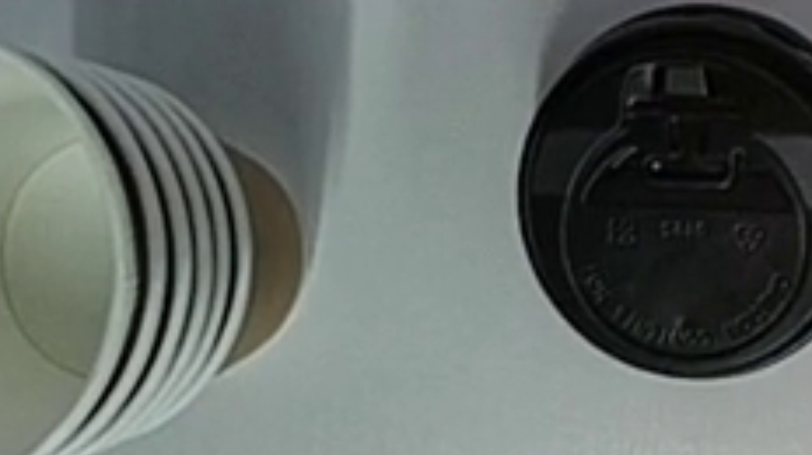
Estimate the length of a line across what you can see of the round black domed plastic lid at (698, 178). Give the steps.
True size: about 8.9 cm
Edges: (698, 8), (698, 376)
Size in the image = 376 - 8 = 368 px
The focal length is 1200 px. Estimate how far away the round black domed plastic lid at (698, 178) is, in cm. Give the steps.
Depth = focal length * true size / size in the image = 1200 * 8.9 / 368 = 29.0 cm
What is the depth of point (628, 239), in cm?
28.1
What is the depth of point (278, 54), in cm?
36.2
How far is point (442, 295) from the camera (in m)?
0.340
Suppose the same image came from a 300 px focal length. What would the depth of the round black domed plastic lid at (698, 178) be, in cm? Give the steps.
Depth = focal length * true size / size in the image = 300 * 8.9 / 368 = 7.3 cm
